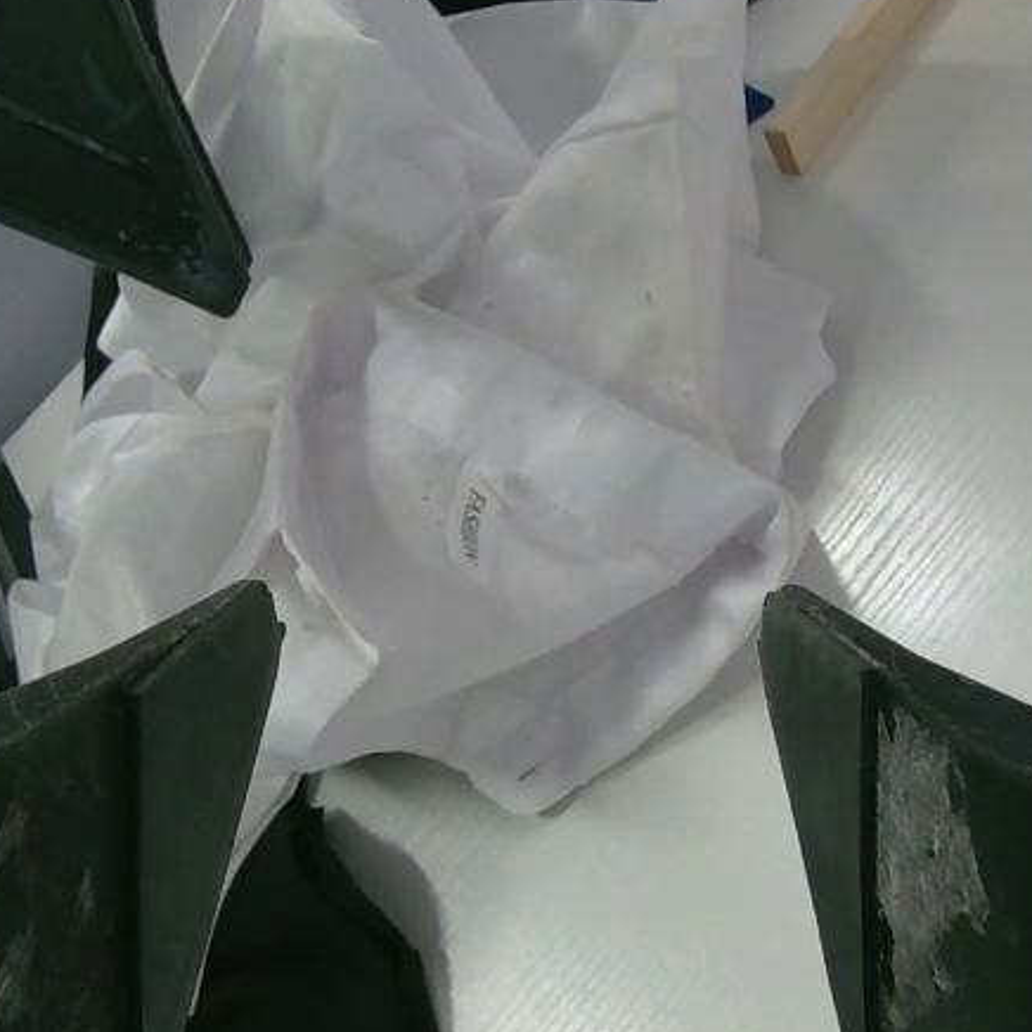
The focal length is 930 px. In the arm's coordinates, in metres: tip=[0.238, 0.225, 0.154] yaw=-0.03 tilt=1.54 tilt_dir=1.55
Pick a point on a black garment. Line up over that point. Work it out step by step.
Black garment: at (311, 981)
Spot straight below the gripper: (817, 838)
Error right in the image ≈ -0.162 m
Error up in the image ≈ -0.023 m
Image right, in the arm's axes = (cos(yaw), sin(yaw)) = (cos(-0.03), sin(-0.03)) = (1.000, -0.030)
Image up, in the arm's axes = (-sin(yaw), cos(yaw)) = (0.030, 1.000)
Move = error right · image right + error up · image up = -0.162 · (1.000, -0.030) + (-0.023) · (0.030, 1.000) = (-0.163, -0.018) m
Goal = tip + move = (0.238, 0.225) + (-0.163, -0.018) = (0.075, 0.207) m
Length of the move = √((-0.163)² + (-0.018)²) = 0.164 m
Lined up before moving (within 0.02 m)? 0.164 ≥ 0.02, so no
